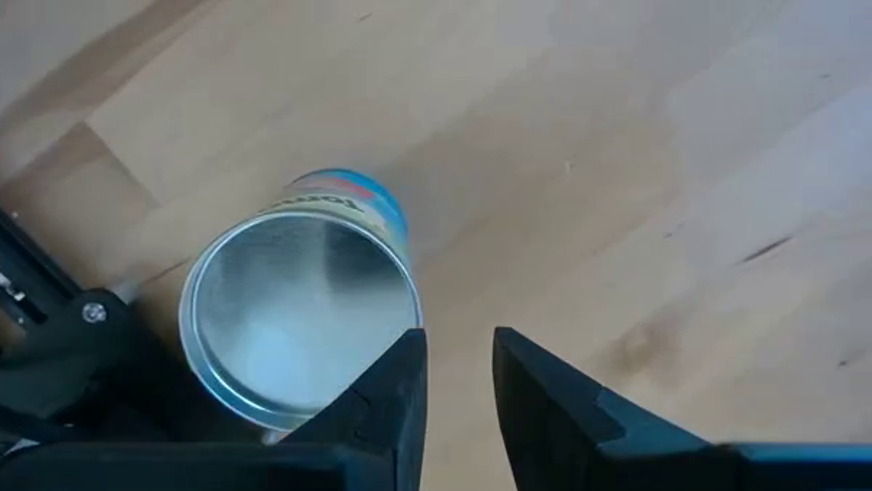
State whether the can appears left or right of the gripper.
left
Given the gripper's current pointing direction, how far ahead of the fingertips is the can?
around 2.9cm
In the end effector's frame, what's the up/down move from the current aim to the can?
down by 1.7cm
